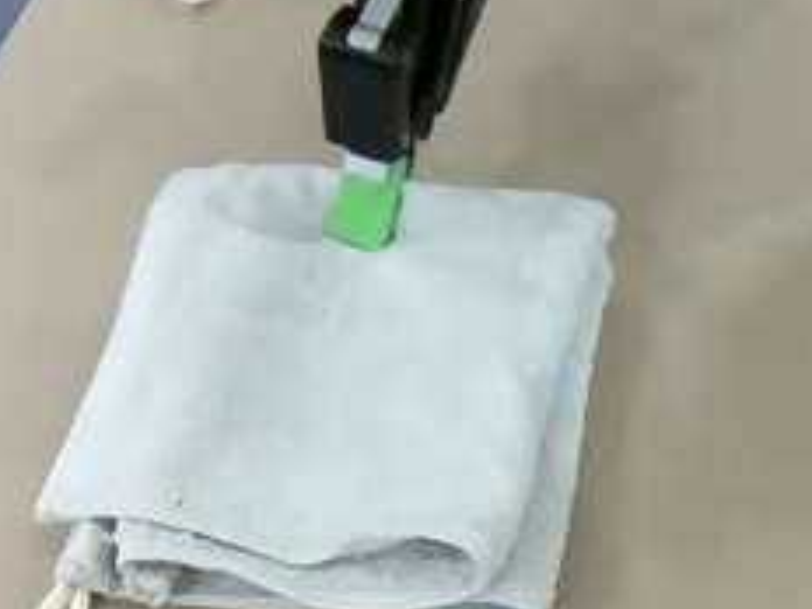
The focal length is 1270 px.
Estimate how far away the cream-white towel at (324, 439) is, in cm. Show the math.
Real span ≈ 17.3 cm
Opposite edges: (77, 414), (575, 466)
Span in the image = sqrt((575 - 77)^2 + (466 - 414)^2) = 501 px
Distance = focal length * real span / span in the image = 1270 * 17.3 / 501 = 43.9 cm
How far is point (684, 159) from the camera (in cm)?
52.1
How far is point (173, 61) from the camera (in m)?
0.578
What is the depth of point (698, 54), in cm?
56.4
